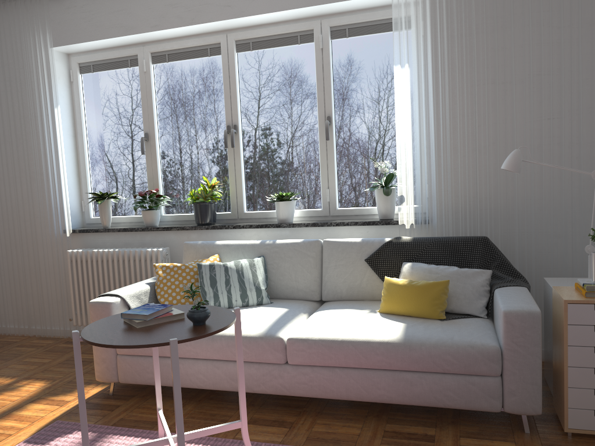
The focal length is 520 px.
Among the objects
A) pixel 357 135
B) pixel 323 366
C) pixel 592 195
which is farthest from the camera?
pixel 357 135

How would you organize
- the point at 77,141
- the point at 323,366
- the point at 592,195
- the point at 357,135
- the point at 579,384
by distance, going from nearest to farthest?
the point at 579,384
the point at 323,366
the point at 592,195
the point at 357,135
the point at 77,141

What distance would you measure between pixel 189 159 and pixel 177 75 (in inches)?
27.0

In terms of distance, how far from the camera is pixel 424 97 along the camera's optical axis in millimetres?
3376

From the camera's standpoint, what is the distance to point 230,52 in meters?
4.03

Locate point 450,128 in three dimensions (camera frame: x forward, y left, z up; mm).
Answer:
(3342, -993, 675)

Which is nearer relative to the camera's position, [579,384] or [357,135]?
[579,384]

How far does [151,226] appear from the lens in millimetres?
4188

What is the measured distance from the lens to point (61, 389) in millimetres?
3252

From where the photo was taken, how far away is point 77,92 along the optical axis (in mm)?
4485

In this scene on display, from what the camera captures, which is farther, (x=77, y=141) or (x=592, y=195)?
(x=77, y=141)

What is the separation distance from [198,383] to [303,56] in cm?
249

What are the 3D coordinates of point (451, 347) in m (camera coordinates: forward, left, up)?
(2.43, -0.72, -0.54)

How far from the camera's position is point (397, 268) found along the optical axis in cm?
319

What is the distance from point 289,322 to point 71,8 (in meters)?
3.19

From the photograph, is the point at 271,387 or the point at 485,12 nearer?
the point at 271,387

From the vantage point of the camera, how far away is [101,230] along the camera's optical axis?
426cm

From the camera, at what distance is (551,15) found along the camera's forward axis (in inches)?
122

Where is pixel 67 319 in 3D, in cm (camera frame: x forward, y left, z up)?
(442, 197, -75)

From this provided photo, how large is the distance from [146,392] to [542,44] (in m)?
3.22

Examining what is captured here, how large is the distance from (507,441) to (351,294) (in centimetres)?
125

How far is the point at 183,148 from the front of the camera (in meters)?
4.28

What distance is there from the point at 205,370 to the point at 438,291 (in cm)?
134
